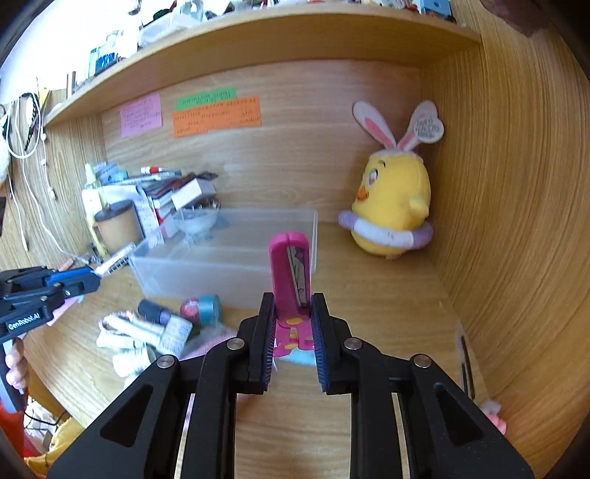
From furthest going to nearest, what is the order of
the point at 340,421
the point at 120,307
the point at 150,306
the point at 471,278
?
the point at 120,307
the point at 150,306
the point at 471,278
the point at 340,421

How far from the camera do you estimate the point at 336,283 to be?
0.324m

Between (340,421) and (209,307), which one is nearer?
(340,421)

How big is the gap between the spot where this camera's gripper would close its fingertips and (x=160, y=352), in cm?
16.0

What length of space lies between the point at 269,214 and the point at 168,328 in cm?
24.2

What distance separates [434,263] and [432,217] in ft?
0.260

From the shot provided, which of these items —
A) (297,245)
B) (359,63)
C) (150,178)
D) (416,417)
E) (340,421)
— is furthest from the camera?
(150,178)

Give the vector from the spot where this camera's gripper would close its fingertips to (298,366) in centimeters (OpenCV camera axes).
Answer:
(0.8, 9.0, 8.3)

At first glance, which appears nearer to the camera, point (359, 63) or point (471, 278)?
point (471, 278)

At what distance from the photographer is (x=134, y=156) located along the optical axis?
18.05 inches

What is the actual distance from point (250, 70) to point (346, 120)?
0.215 meters

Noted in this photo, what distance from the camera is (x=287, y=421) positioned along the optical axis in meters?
0.159

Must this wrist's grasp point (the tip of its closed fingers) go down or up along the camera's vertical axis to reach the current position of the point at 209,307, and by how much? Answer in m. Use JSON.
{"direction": "down", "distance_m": 0.036}

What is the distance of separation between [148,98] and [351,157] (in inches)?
19.32

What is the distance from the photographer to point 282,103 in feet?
1.243

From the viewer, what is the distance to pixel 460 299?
0.240 m

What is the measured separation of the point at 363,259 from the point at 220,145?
0.365 m

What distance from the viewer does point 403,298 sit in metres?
0.284

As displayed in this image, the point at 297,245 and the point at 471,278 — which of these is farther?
the point at 471,278

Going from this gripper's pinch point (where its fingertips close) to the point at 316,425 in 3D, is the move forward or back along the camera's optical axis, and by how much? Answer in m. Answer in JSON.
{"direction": "forward", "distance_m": 0.025}

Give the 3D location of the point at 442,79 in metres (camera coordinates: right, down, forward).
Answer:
(0.239, -0.260, 0.225)

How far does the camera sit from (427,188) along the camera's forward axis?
0.285 metres

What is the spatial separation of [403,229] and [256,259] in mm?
240

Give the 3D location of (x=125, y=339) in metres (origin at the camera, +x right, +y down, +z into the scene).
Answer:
(-0.208, 0.119, 0.213)

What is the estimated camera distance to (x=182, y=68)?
0.967 feet

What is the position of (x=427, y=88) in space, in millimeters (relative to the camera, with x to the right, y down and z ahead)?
(248, -283, 283)

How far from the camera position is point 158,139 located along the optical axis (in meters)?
0.434
